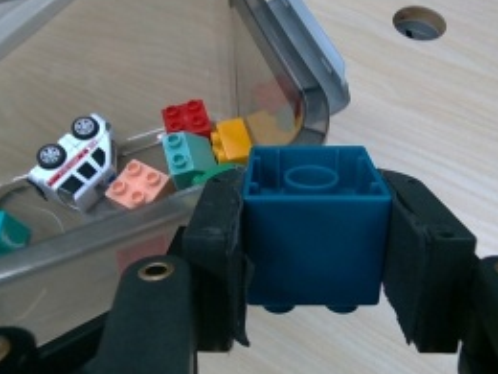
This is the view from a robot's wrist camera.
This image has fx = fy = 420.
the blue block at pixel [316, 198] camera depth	8.7 centimetres
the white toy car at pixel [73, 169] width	3.8 centimetres
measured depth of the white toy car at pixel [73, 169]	26.3 centimetres
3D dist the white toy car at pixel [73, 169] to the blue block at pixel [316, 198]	22.2 centimetres
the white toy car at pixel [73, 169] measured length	5.7 centimetres
